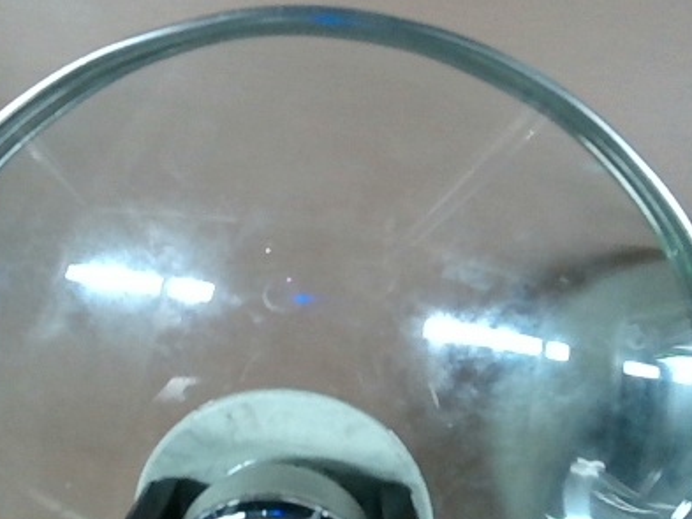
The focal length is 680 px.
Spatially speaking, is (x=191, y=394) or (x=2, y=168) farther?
(x=191, y=394)

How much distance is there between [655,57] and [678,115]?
1.57 inches

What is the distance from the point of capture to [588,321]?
0.798 feet

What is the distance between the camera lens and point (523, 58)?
0.445m

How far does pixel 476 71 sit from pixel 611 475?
0.466 ft

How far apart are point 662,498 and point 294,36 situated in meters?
0.185

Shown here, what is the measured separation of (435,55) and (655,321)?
116 mm

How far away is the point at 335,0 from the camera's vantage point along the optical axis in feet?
1.455

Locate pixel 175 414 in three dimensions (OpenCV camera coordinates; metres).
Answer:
(-0.055, 0.050, 0.218)

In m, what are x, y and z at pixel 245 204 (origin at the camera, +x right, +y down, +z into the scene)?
(-0.034, -0.018, 0.233)

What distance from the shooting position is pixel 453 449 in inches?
9.42

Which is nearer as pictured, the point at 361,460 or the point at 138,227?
the point at 361,460

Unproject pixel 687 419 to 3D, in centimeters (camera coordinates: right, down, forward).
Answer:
(10.6, 5.0, 21.3)

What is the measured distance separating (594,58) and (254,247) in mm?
310

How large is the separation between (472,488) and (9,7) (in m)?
0.426

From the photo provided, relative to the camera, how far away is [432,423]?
0.783ft

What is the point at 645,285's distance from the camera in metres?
0.242

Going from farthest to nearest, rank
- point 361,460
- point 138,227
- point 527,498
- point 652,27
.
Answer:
1. point 652,27
2. point 527,498
3. point 138,227
4. point 361,460

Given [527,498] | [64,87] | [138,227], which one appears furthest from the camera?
[527,498]

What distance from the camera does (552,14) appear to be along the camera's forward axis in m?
0.440

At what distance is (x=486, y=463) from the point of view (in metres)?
0.240

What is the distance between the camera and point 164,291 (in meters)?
0.219

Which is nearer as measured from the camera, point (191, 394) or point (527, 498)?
point (191, 394)
